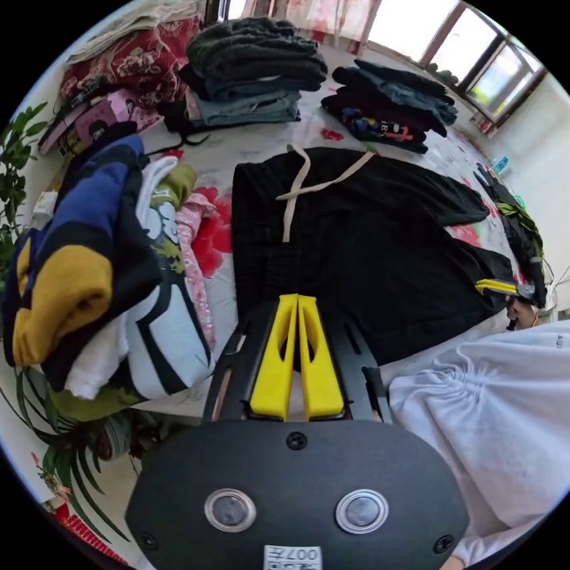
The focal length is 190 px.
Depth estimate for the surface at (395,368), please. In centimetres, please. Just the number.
29.0
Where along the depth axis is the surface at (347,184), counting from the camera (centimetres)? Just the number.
39.6
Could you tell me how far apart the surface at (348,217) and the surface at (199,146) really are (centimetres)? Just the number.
46.5
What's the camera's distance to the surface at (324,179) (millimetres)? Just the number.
390
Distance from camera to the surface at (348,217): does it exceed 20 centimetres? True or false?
True.
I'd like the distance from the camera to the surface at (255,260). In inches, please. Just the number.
12.9
